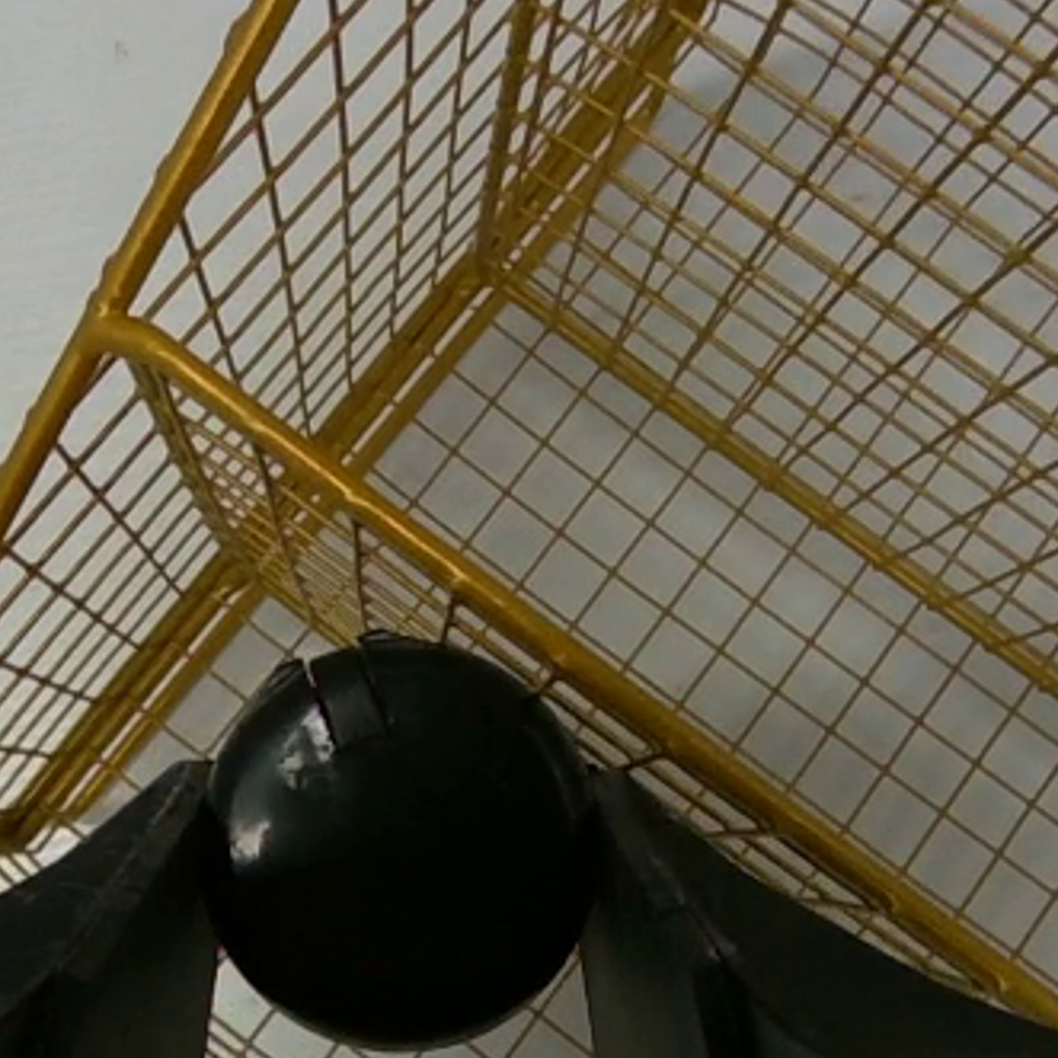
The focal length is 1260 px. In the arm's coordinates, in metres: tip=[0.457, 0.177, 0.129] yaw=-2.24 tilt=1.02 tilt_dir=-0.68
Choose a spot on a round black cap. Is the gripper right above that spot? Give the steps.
Round black cap: pixel (404, 832)
Where the gripper would land: (398, 794)
Offset right in the picture ≈ 0.001 m
Offset up in the picture ≈ -0.004 m
Picture right, in the arm's axes = (cos(yaw), sin(yaw)) = (cos(-2.24), sin(-2.24)) = (-0.620, -0.784)
Picture up, in the arm's axes = (-sin(yaw), cos(yaw)) = (0.784, -0.620)
Move = offset right × picture right + offset up × picture up = 0.001 × (-0.620, -0.784) + (-0.004) × (0.784, -0.620) = (-0.004, 0.002) m
New position = tip + move = (0.457, 0.177) + (-0.004, 0.002) = (0.453, 0.179) m
Length of the move = √((-0.004)² + 0.002²) = 0.004 m
Lined up (within 0.02 m)? 0.004 < 0.02, so yes
